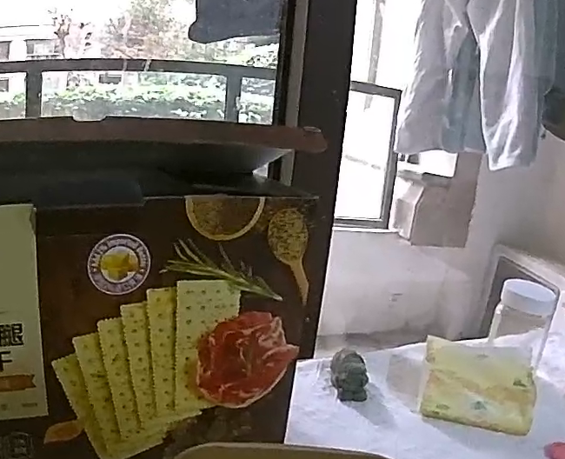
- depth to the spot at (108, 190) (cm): 30
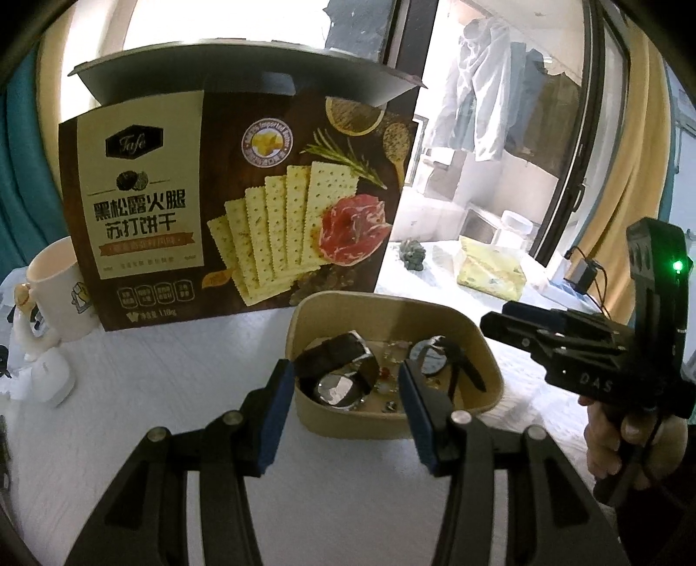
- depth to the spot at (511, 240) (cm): 42
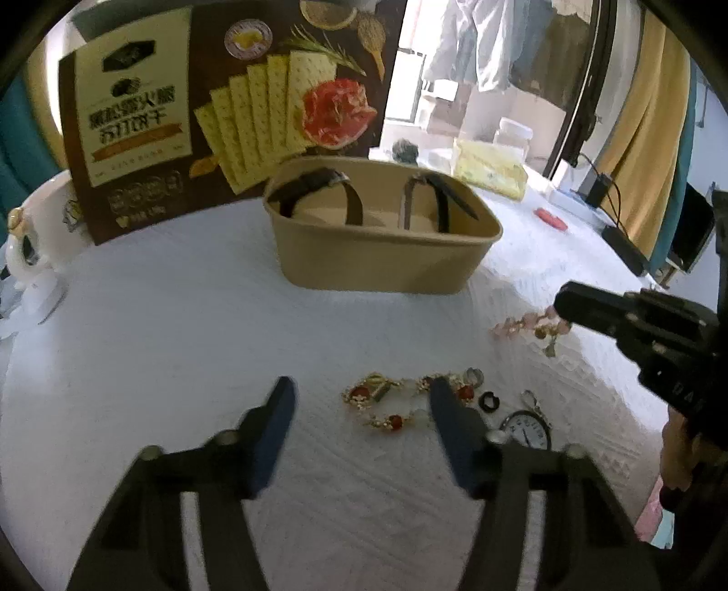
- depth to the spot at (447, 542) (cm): 9
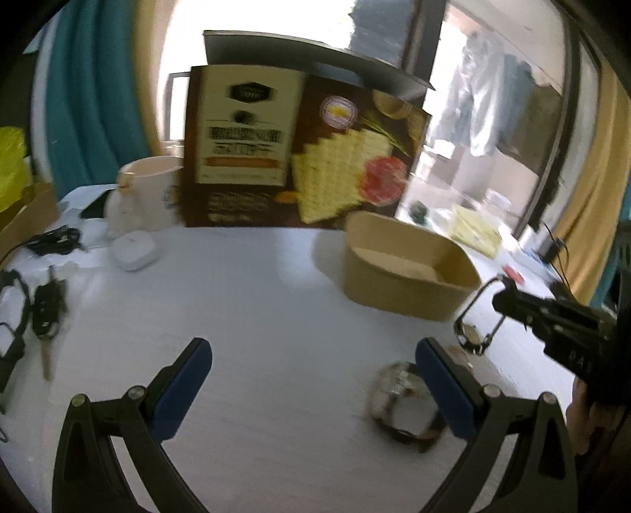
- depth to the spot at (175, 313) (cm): 19
